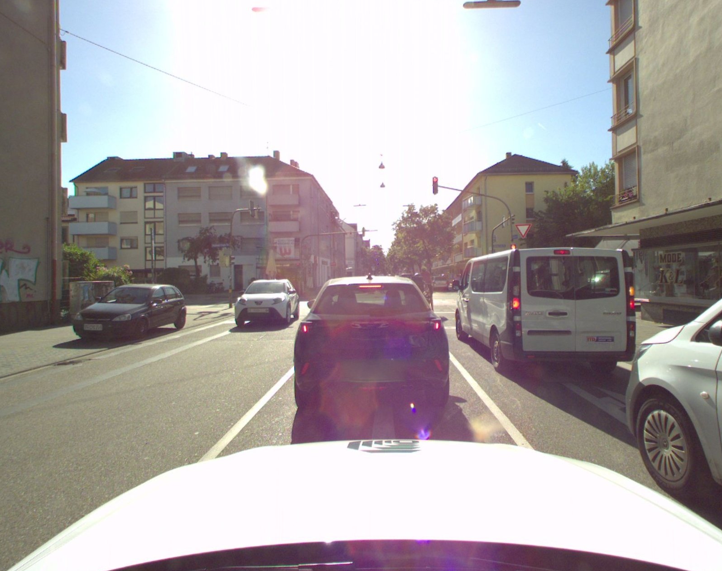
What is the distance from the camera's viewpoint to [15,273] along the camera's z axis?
13412mm

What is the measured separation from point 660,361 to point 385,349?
251 centimetres

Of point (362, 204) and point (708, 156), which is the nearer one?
point (708, 156)

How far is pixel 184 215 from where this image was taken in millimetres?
48376

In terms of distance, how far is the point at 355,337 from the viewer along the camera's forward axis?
4.78 m

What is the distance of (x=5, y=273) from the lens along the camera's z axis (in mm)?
13101

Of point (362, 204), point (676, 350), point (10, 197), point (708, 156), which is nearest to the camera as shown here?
point (676, 350)

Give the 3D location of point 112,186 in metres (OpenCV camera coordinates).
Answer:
(-27.01, -10.73, 48.63)

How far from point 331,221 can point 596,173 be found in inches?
1361

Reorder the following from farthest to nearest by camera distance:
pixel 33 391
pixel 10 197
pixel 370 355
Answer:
pixel 10 197, pixel 33 391, pixel 370 355

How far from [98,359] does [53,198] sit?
8671 mm

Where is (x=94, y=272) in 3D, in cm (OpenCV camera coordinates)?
(-1111, -57, 1883)

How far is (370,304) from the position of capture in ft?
16.2

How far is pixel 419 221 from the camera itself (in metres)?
56.3

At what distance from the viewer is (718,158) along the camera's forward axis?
10.3 metres

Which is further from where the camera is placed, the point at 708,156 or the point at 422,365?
the point at 708,156

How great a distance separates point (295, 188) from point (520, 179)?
24.2m

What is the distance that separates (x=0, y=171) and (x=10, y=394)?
9.72 m

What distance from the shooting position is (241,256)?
157 feet

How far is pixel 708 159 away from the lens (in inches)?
418

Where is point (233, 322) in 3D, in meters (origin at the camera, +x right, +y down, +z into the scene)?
(-4.50, 1.30, 15.89)

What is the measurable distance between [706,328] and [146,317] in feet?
40.7

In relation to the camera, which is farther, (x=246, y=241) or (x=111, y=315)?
(x=246, y=241)
